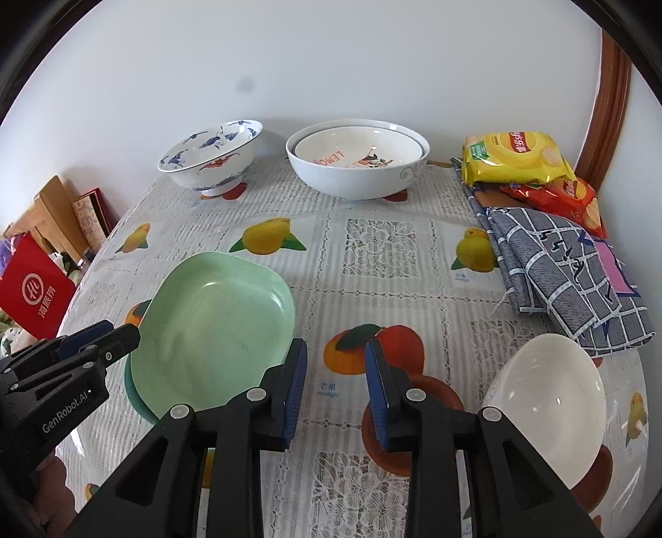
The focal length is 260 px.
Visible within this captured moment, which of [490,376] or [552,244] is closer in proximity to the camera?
[490,376]

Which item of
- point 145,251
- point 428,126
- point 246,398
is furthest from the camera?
point 428,126

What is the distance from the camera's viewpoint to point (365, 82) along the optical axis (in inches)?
13.06

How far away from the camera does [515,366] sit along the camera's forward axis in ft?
0.435

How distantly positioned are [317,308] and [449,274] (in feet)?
0.466

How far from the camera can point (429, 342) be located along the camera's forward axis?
208 millimetres

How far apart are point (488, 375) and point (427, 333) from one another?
0.229 ft

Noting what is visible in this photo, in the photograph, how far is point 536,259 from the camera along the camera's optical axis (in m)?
0.190

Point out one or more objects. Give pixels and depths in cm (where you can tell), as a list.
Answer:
- light green square plate (215, 327): 20.0 cm
- darker teal plate (135, 393): 14.6 cm
- checked cloth (559, 257)
- small white bowl (546, 406)

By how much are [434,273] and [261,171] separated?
33.6cm

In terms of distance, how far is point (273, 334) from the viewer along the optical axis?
19.4 centimetres

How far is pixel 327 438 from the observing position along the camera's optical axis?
0.543 feet

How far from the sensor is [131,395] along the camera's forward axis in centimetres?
14.6

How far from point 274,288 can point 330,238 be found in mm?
104

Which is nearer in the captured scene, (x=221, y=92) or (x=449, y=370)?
(x=449, y=370)

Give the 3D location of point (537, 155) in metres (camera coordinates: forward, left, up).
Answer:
(0.248, -0.291, 0.183)

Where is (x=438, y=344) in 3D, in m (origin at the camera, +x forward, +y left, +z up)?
(0.206, -0.089, -0.054)

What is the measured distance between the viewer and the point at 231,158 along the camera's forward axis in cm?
30.0
